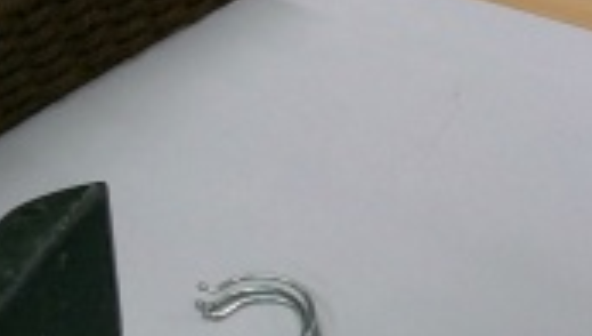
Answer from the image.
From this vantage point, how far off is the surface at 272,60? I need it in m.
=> 0.452
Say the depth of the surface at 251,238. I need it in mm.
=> 343
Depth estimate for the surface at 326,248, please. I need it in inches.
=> 13.1
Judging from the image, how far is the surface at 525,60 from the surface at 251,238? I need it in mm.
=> 194
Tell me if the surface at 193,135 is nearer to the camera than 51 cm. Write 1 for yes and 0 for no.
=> 1
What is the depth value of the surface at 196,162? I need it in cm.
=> 38.9
